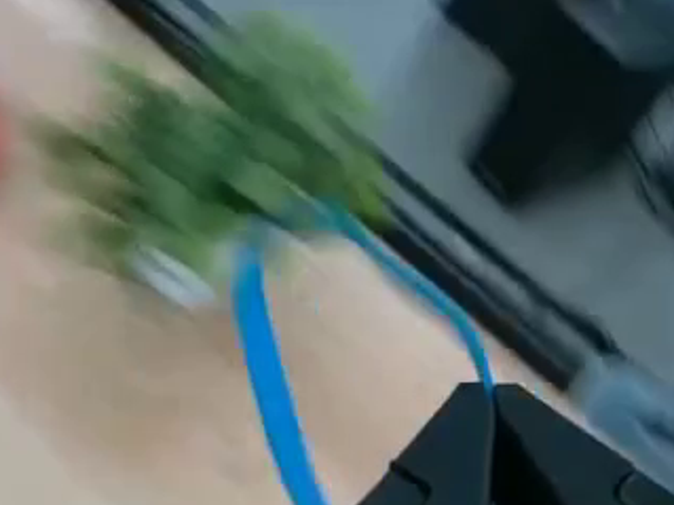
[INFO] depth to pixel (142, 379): 366 mm
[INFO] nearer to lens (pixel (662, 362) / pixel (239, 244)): pixel (239, 244)
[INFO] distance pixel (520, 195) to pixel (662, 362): 623 mm
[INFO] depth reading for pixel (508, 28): 2469 mm
